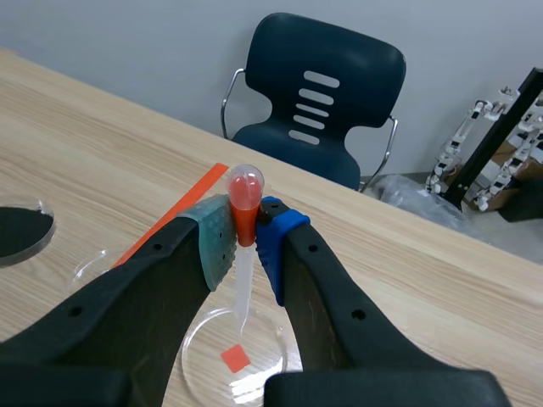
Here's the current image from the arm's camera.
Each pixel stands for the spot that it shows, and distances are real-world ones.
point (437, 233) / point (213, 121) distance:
37.8 in.
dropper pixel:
(244, 186)
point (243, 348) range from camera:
11.9 in.
